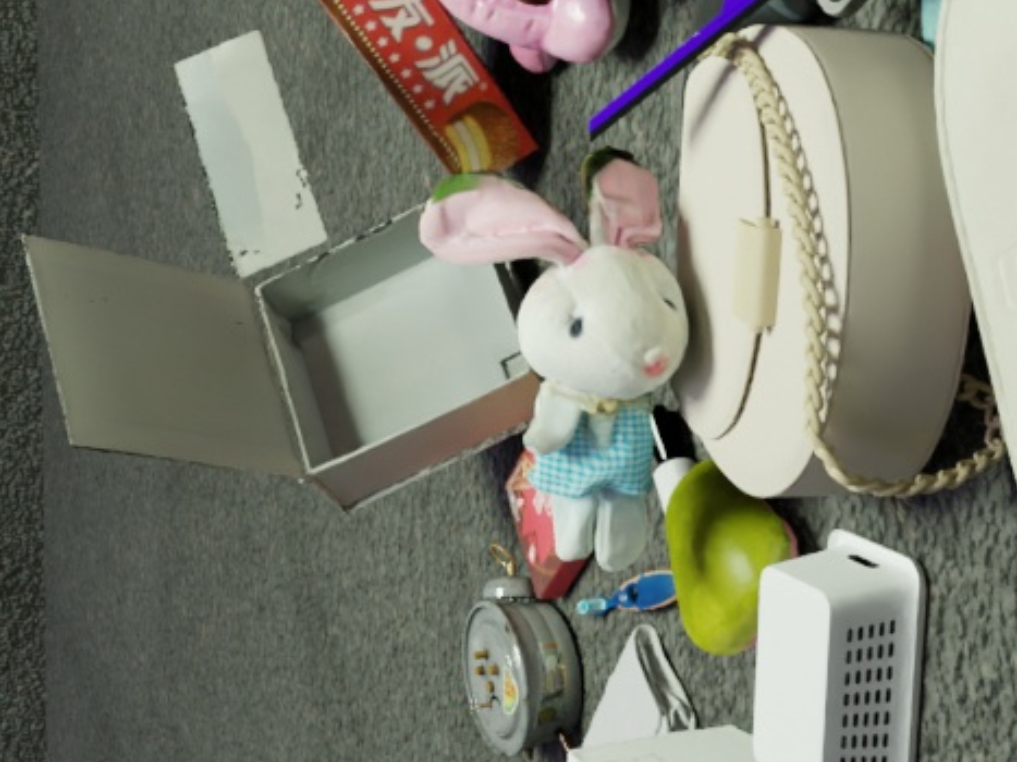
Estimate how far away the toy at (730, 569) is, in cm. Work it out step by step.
Opposite edges: (713, 461), (713, 655)
Real span: about 10.2 cm
Apparent span = 655 - 461 = 194 px
Focal length: about 2000 px
Depth = focal length * real span / apparent span = 2000 * 10.2 / 194 = 105.2 cm
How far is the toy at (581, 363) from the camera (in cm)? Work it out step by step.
Opposite edges: (517, 183), (606, 572)
Real span: about 19.1 cm
Apparent span = sqrt((606 - 517)^2 + (572 - 183)^2) = 399 px
Depth = focal length * real span / apparent span = 2000 * 19.1 / 399 = 95.7 cm
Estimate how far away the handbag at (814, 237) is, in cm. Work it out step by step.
Opposite edges: (704, 53), (986, 472)
Real span: about 23.1 cm
Apparent span = sqrt((986 - 704)^2 + (472 - 53)^2) = 505 px
Depth = focal length * real span / apparent span = 2000 * 23.1 / 505 = 91.5 cm
